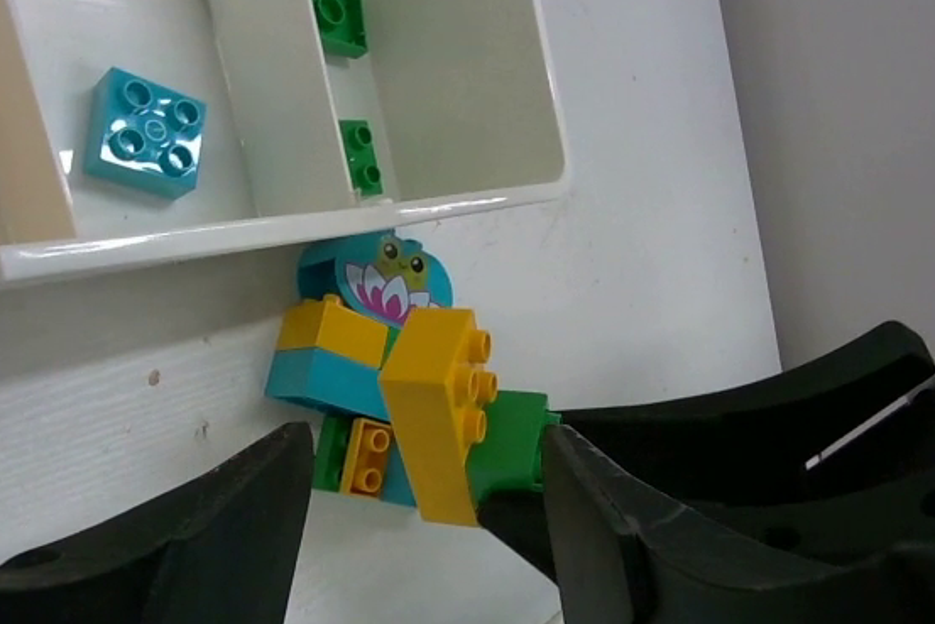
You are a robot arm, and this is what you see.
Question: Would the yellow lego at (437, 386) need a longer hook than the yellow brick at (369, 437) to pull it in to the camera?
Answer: no

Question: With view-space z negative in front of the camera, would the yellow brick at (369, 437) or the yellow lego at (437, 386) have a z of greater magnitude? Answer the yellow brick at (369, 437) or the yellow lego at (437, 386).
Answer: the yellow brick

